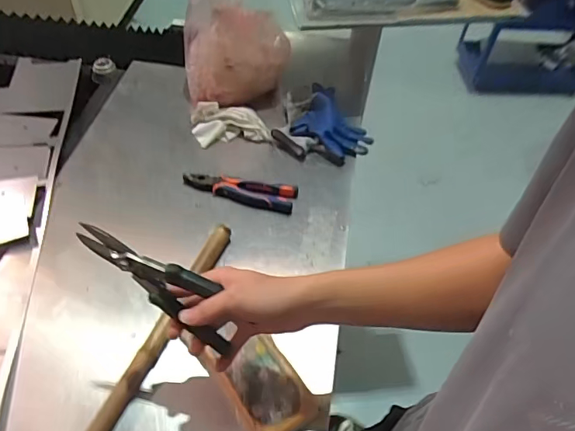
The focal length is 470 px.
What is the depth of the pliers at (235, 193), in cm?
79.5
